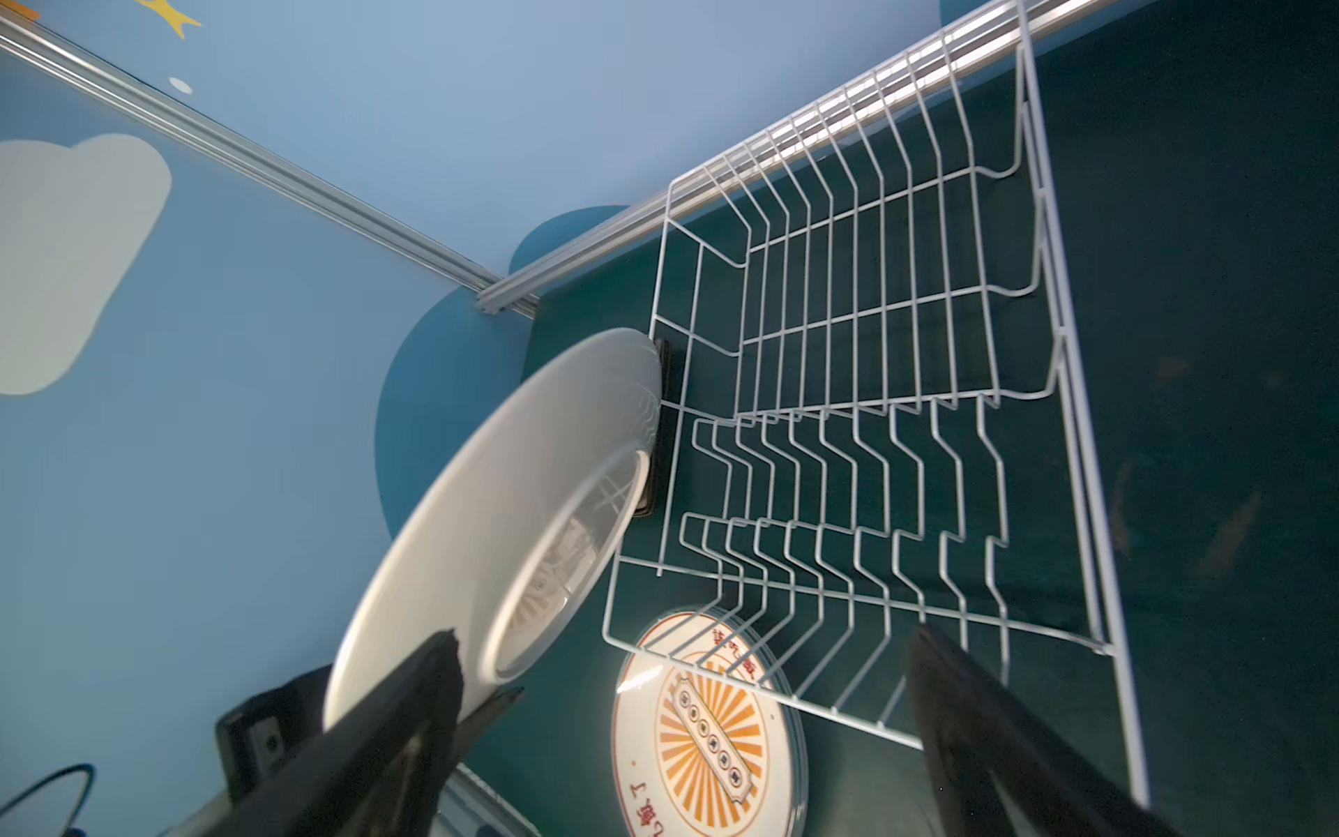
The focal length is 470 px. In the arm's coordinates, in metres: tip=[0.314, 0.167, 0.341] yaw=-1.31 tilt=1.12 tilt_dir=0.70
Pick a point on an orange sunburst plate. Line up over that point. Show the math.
Orange sunburst plate: pixel (709, 732)
Going straight down, the gripper lands at: (990, 644)
Gap right in the image: about -0.235 m
Gap up in the image: about -0.063 m
Image right, in the arm's axes = (cos(yaw), sin(yaw)) = (cos(-1.31), sin(-1.31)) = (0.258, -0.966)
Image up, in the arm's axes = (-sin(yaw), cos(yaw)) = (0.966, 0.258)
Move = gap right * image right + gap up * image up = -0.235 * (0.258, -0.966) + (-0.063) * (0.966, 0.258) = (-0.121, 0.211) m
Goal = tip + move = (0.314, 0.167) + (-0.121, 0.211) = (0.193, 0.378) m
Length of the move = sqrt((-0.121)^2 + 0.211^2) = 0.243 m
Already lined up (within 0.02 m)? 0.243 >= 0.02, so no
